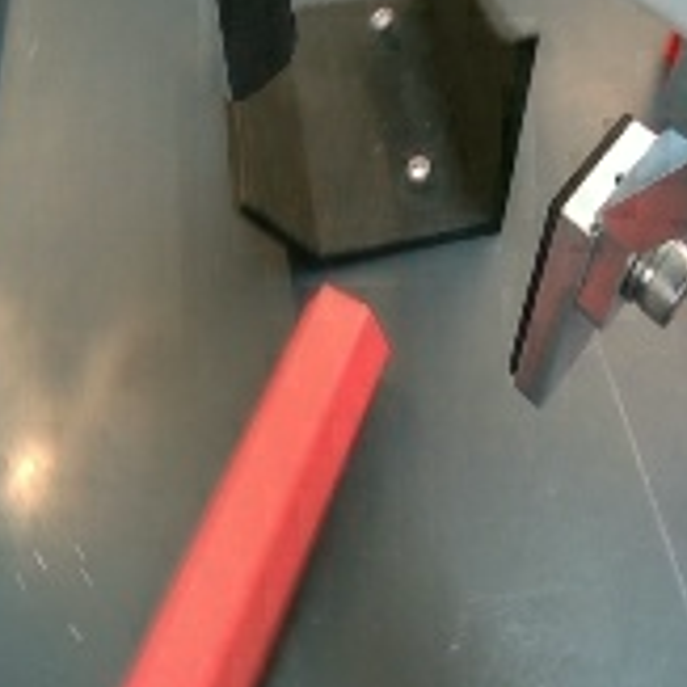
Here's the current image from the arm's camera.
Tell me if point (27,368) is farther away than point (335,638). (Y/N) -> Y
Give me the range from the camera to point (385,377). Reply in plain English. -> From where the picture was taken, point (385,377) is about 24.7 cm away.
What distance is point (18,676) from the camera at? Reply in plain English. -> The z-distance from the camera to point (18,676) is 20.8 cm.
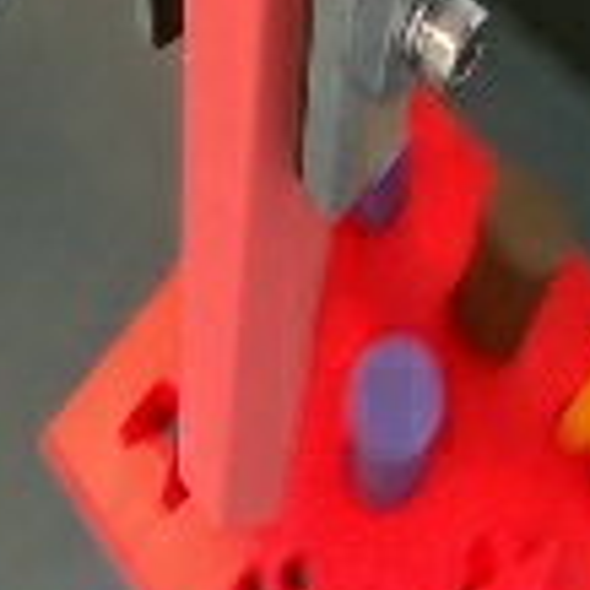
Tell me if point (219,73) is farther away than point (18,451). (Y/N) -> N
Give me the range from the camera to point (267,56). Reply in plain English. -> From where the picture was taken, point (267,56) is about 12.4 cm away.
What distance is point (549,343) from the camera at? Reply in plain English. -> The z-distance from the camera to point (549,343) is 40.5 cm.
